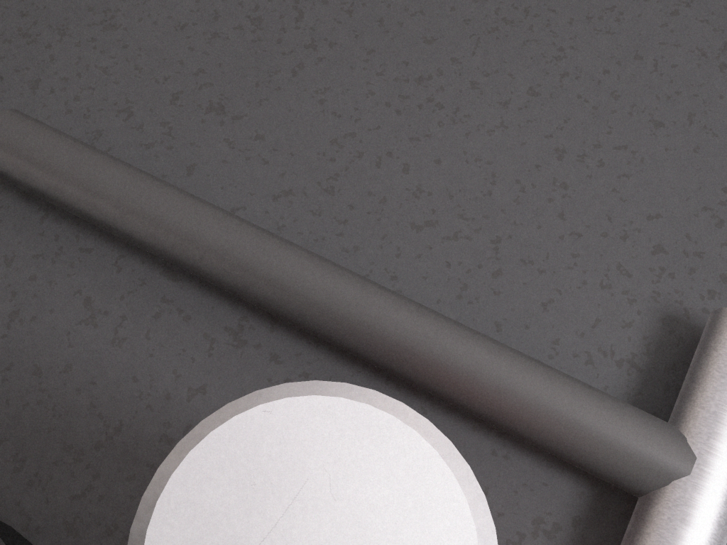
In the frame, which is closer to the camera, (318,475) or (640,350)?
(318,475)

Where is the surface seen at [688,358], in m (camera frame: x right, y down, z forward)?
(0.110, 0.029, 0.286)

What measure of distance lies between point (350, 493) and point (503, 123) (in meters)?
0.207

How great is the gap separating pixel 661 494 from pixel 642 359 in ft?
0.175

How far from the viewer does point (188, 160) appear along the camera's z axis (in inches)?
12.52

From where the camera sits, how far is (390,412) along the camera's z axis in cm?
15.6

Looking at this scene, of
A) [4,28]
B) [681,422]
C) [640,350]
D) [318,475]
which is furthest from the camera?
[4,28]

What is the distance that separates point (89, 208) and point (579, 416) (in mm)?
174

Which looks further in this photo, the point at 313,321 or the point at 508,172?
the point at 508,172

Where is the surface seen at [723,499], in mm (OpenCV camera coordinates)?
(103, 65, 243)

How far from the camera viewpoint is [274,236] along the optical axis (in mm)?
282

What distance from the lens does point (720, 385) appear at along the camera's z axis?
25.7 cm

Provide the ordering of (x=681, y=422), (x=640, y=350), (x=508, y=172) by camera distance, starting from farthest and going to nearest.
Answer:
(x=508, y=172), (x=640, y=350), (x=681, y=422)

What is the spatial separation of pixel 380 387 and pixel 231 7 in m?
0.172

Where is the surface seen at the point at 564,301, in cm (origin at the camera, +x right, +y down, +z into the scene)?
(7.0, 1.0, 29.5)

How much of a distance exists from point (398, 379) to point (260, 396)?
130 millimetres

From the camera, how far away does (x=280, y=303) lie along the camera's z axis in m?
0.273

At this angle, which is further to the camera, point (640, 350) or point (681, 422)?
point (640, 350)

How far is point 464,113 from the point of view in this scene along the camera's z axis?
326mm

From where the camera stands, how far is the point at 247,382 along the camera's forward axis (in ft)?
0.930

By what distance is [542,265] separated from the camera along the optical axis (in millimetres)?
300

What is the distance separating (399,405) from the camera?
6.24 inches
